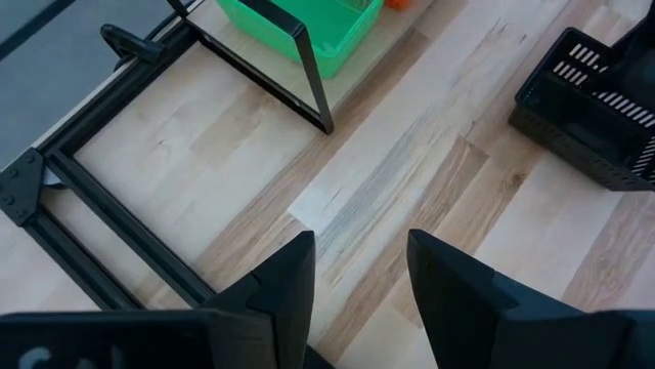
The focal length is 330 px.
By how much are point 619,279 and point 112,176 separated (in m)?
0.535

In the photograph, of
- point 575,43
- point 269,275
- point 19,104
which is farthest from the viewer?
point 19,104

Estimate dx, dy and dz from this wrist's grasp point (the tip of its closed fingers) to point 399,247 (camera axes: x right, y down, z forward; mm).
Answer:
(60, 41, 226)

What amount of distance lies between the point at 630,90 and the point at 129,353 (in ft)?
1.161

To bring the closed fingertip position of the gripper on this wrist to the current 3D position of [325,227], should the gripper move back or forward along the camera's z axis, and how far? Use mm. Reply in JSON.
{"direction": "forward", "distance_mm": 233}

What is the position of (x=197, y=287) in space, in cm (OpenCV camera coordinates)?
(-12.6, 9.4, 31.1)

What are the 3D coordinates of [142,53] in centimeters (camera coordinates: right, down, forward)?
(-21.3, -15.2, 37.1)

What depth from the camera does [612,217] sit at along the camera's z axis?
339 millimetres

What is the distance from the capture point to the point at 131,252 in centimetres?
33.6

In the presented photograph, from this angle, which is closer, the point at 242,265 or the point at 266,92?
the point at 242,265

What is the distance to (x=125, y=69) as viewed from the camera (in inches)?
14.83

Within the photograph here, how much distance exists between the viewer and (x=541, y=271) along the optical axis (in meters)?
0.326

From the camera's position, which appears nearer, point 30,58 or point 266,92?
point 266,92

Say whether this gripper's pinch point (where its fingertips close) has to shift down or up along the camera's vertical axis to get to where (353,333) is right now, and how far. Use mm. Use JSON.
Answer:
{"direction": "down", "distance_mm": 119}

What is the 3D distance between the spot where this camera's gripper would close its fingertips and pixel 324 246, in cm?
23.1

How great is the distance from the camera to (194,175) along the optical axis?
1.177 ft

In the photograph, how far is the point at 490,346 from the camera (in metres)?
0.061

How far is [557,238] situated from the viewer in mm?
335

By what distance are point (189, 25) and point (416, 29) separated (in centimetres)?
26.5

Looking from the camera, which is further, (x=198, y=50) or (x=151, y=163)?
(x=198, y=50)

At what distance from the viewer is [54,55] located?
4.859ft

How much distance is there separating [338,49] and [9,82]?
1.875 meters

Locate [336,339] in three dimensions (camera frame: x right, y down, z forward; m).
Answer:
(0.005, 0.144, 0.313)

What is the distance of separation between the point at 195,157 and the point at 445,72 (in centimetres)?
30.3

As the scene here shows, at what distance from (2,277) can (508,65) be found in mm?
594

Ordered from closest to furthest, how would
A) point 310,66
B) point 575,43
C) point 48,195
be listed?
point 310,66, point 575,43, point 48,195

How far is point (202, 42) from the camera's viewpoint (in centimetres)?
39.8
